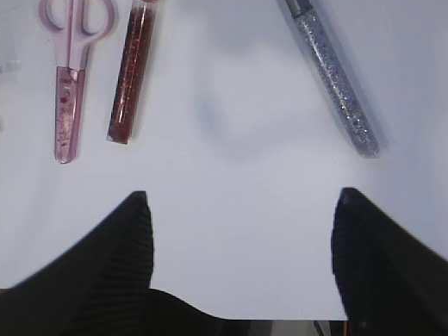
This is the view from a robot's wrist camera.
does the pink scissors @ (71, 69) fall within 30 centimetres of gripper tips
Yep.

